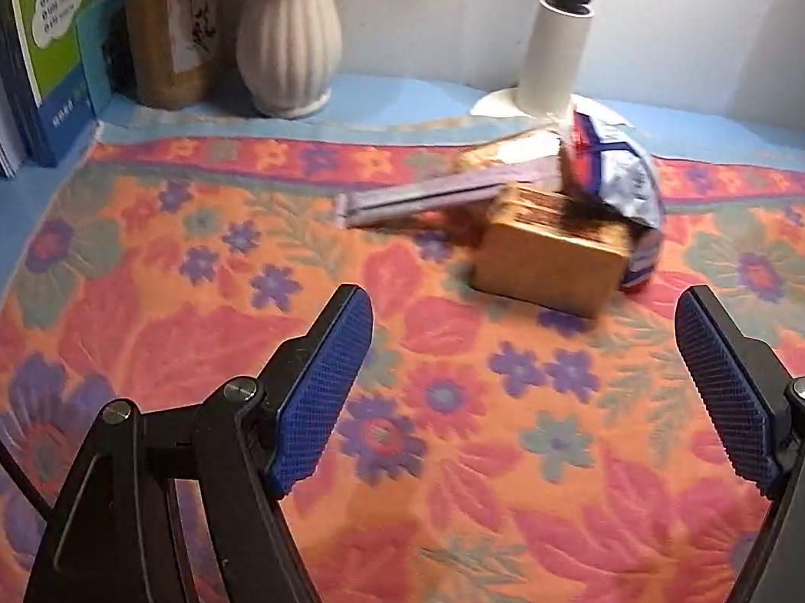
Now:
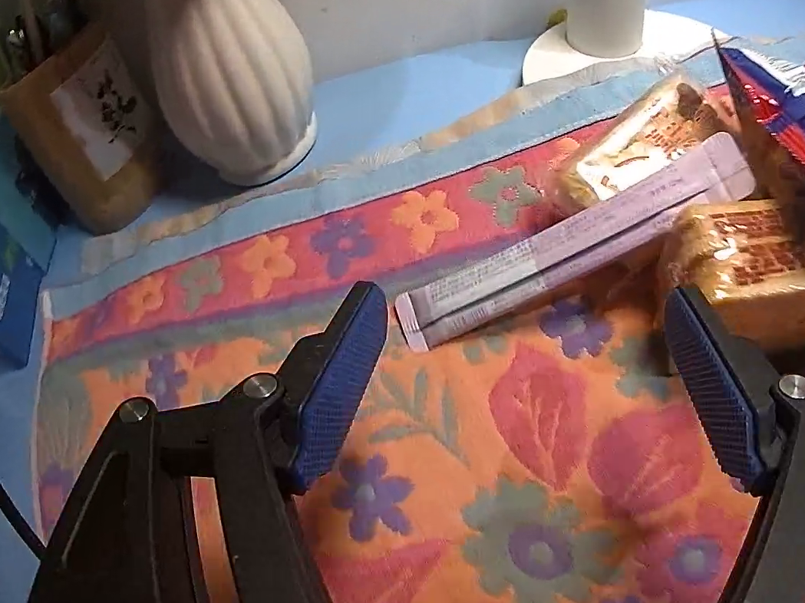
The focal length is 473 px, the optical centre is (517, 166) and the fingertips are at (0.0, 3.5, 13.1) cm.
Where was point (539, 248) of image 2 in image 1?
[426, 187]
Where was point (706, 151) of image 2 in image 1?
[539, 163]
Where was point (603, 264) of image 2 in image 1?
[456, 204]
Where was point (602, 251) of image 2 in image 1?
[458, 196]
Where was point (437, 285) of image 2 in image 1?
[364, 193]
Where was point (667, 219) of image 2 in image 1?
[499, 188]
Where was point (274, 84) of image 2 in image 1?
[315, 60]
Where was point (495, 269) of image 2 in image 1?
[398, 192]
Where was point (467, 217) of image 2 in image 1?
[398, 170]
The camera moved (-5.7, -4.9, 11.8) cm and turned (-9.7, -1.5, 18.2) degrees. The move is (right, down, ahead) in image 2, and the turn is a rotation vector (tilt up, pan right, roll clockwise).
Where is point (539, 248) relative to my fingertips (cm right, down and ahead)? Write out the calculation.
Match in image 1: (426, 187)
Lens distortion: small
Without the rotation = (426, 187) rotated by (9.7, 1.5, -18.2) degrees = (437, 134)
Parallax in y = 134 - 248 = -114 px
Pixels from centre = 134 - 166 = -32 px
Depth = (focal length * move down - pixels from centre * move ahead) / parallax = (473 * (-4.9) - (-32) * 11.8) / (-114) = (-2317.7 - (-377.6)) / (-114) = -1940.1 / (-114) = 17.0 cm
Right of the camera = (x - centre x) * depth / focal length = (539 - 517) * 17.0 / 473 = 0.8 cm
Down from the camera = (y - centre y) * depth / focal length = (248 - 166) * 17.0 / 473 = 2.9 cm
From the fingertips = (right, down, depth) - fingertips = (0.8, 2.9, 17.0) - (0.0, 3.5, 13.1) = (0.8, -0.6, 3.9) cm
Would the fingertips close on that exact spot? no
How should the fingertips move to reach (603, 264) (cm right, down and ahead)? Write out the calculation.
Match in image 1: (456, 204)
Lens distortion: small
Without the rotation = (456, 204) rotated by (9.7, 1.5, -18.2) degrees = (471, 140)
Parallax in x = 471 - 603 = -132 px
Pixels from centre = 471 - 517 = -46 px
Depth = (focal length * move right - pixels from centre * move ahead) / parallax = (473 * (-5.7) - (-46) * 11.8) / (-132) = (-2696.1 - (-542.8)) / (-132) = -2153.3 / (-132) = 16.3 cm
Right of the camera ≈ 3.1 cm
Down from the camera ≈ 3.5 cm
From the fingertips = (right, down, depth) - fingertips = (3.1, 3.5, 16.3) - (0.0, 3.5, 13.1) = (3.1, 0.0, 3.2) cm
Would the fingertips close on that exact spot? no
